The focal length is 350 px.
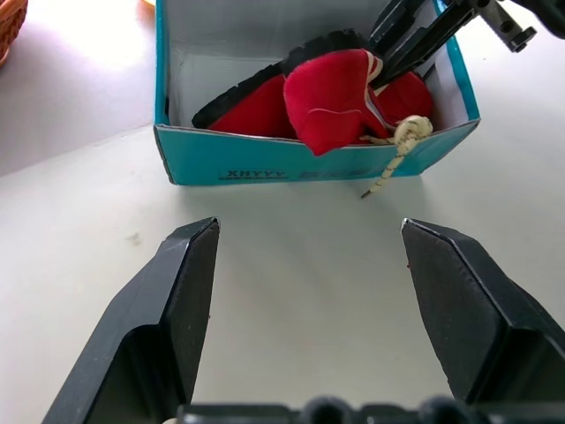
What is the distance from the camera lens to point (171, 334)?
0.061 metres

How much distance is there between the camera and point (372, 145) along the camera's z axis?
0.743 ft

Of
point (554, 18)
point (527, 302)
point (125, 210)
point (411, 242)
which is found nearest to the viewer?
point (527, 302)

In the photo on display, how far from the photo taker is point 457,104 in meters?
0.250

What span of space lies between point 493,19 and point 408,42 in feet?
0.156

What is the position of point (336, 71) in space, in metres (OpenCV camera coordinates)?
(0.032, -0.081, 0.198)

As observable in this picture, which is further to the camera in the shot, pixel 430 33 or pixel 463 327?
pixel 430 33

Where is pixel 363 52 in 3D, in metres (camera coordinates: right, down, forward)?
(0.049, -0.095, 0.205)

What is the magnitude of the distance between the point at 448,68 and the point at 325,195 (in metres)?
0.132

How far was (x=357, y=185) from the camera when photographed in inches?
10.98

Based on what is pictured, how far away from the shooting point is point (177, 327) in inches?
2.52

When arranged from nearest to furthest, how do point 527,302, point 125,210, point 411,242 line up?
1. point 527,302
2. point 411,242
3. point 125,210

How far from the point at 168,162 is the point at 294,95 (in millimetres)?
89

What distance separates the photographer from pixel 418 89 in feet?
0.849

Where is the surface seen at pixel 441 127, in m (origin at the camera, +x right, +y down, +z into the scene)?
(0.124, -0.066, 0.265)

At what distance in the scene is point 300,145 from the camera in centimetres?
21.6

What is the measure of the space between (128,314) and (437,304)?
0.068 metres

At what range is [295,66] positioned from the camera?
0.694 feet

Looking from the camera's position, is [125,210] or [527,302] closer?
[527,302]

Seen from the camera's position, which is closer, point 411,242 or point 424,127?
point 411,242

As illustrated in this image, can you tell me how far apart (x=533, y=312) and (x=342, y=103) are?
164 millimetres

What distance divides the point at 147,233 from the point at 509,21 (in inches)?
10.17

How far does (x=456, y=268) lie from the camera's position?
75 millimetres
